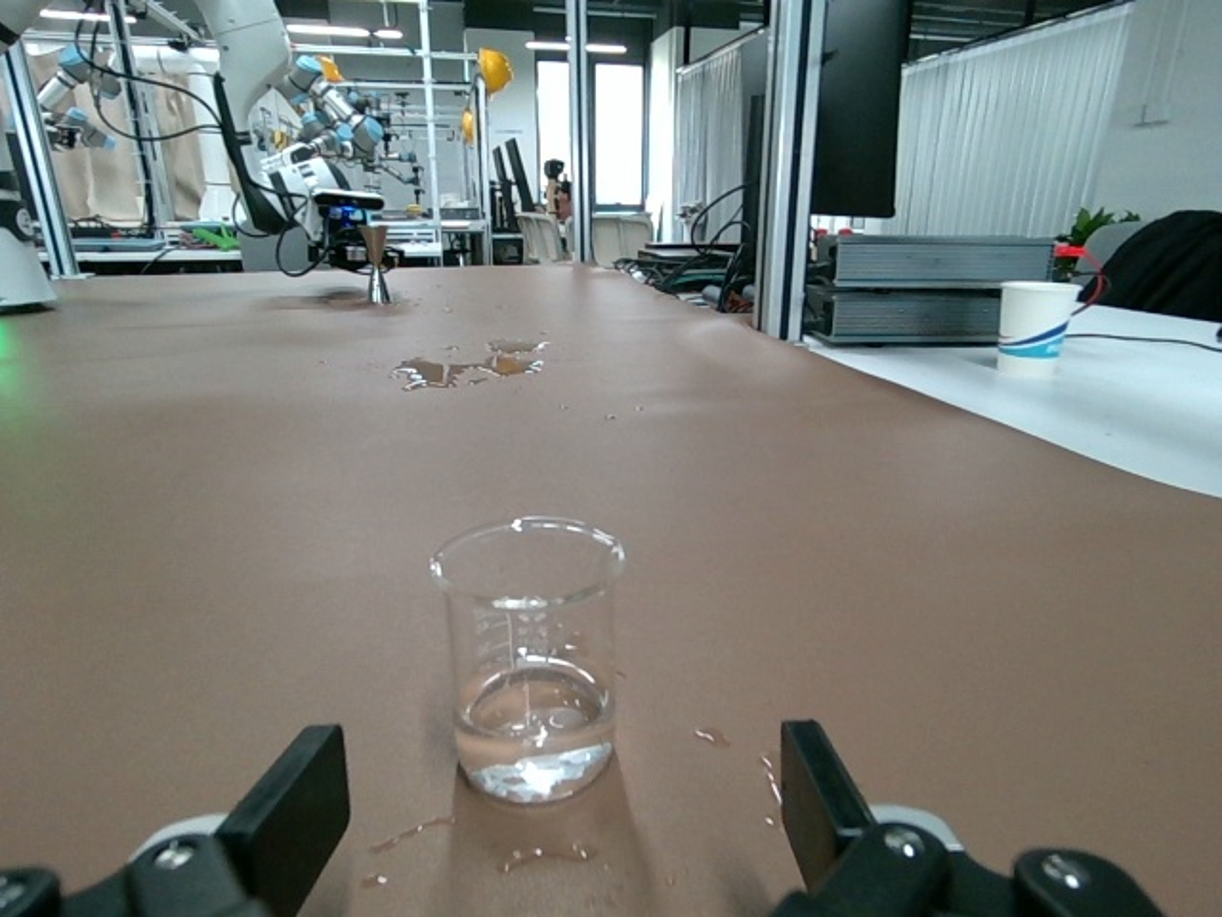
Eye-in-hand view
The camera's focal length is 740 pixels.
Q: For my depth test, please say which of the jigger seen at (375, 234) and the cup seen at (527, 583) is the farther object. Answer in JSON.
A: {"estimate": "jigger"}
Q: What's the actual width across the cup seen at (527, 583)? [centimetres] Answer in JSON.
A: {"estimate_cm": 4.9}
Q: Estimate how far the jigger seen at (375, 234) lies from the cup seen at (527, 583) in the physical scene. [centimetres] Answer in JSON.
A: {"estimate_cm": 99.4}
